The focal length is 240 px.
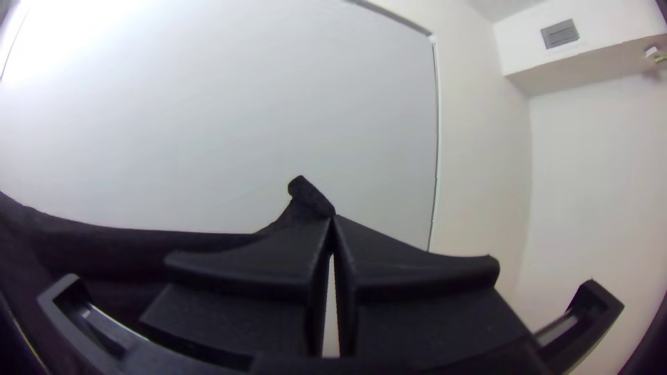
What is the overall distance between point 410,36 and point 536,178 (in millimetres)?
1196

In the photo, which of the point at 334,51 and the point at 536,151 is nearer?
the point at 334,51

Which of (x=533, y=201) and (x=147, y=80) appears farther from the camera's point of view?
(x=533, y=201)

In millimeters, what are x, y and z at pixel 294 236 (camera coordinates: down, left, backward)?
(24, 13, -72)

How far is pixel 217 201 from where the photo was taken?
0.489 m

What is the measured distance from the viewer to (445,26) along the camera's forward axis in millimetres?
831

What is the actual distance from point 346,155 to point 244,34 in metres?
0.419

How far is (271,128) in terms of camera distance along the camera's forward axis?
0.549 metres

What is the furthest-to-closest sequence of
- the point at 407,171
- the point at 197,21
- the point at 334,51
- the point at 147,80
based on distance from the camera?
1. the point at 407,171
2. the point at 334,51
3. the point at 197,21
4. the point at 147,80

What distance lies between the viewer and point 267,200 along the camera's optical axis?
1.760 ft

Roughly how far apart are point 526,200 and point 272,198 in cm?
144.1

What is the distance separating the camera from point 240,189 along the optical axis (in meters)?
0.512

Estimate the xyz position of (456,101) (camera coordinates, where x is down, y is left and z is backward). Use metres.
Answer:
(-0.225, -0.475, -0.819)

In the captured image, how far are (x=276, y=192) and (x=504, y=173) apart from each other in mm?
1058

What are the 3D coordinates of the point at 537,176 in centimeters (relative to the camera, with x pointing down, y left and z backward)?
(11.0, -127.7, -109.1)

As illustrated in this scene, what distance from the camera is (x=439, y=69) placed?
787 millimetres

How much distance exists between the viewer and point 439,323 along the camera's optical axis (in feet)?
0.104

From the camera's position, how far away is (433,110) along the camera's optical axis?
76.5cm

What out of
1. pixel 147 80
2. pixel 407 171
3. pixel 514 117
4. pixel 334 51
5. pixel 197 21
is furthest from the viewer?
pixel 514 117

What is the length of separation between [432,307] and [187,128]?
22.24 inches

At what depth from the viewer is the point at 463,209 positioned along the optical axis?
813 mm

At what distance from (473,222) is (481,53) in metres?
0.805

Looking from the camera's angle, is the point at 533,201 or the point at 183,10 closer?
the point at 183,10
